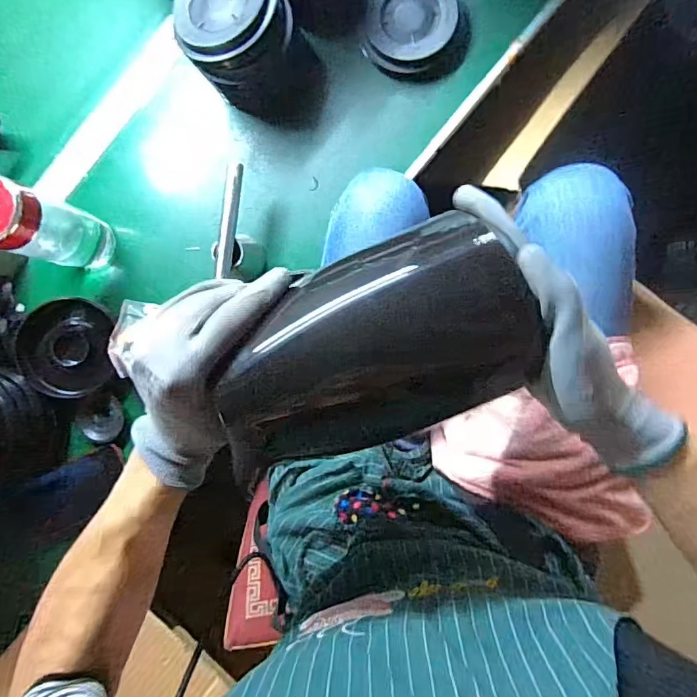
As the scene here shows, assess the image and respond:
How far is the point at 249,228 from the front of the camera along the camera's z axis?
1.943 ft

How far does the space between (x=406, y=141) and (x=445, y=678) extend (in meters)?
0.572

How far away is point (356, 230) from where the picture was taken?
0.458 m

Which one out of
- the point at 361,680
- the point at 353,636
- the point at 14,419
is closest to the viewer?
the point at 361,680

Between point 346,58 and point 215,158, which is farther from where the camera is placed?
point 215,158

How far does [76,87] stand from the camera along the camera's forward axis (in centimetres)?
69.0

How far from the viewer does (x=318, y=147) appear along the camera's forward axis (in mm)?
596

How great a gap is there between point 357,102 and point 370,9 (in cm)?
10.1

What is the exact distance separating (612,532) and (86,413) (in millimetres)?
597

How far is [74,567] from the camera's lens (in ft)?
1.096

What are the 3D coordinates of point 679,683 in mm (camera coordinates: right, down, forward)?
(178, 180, 272)

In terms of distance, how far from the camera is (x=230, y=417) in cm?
29.8

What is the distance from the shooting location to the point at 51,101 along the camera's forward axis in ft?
2.202

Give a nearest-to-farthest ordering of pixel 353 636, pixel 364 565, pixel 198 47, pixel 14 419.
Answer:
pixel 353 636 → pixel 364 565 → pixel 198 47 → pixel 14 419

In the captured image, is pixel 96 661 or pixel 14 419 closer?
pixel 96 661

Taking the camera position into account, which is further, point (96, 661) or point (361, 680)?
point (96, 661)

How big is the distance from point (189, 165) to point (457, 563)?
602mm

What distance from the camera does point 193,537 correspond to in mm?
713

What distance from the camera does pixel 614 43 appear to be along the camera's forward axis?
1.938 ft

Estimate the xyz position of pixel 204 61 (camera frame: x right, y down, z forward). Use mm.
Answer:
(-158, -315, 508)

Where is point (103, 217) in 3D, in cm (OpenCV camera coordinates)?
(-32.2, -17.3, 61.6)

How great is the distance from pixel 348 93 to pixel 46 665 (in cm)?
62.2

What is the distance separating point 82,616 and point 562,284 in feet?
1.216
